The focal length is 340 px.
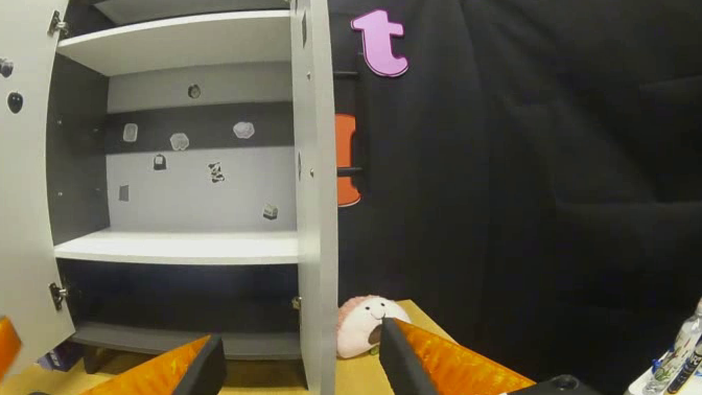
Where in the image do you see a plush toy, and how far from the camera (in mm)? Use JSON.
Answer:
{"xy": [364, 326], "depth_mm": 750}

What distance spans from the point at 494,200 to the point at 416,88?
526mm

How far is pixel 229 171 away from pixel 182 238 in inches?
9.19

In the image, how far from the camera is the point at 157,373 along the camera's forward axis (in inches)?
3.67

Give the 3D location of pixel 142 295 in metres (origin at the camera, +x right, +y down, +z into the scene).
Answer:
(-0.539, 0.305, 0.723)

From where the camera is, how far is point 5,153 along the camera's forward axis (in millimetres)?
301

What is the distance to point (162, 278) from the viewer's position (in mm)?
785

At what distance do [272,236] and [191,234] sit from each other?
7.14 inches

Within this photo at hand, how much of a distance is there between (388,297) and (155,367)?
105.8 cm

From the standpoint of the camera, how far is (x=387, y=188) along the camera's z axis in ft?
3.474

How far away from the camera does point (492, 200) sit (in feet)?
3.779

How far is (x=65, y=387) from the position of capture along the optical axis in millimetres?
382

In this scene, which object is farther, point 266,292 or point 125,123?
point 266,292

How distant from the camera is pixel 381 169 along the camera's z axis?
1051mm

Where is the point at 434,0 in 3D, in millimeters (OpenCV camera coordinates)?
(370, -861, 1072)

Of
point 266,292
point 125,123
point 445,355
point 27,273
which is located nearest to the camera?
point 445,355

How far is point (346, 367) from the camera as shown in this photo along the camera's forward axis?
0.709 metres

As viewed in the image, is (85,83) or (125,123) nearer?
(85,83)
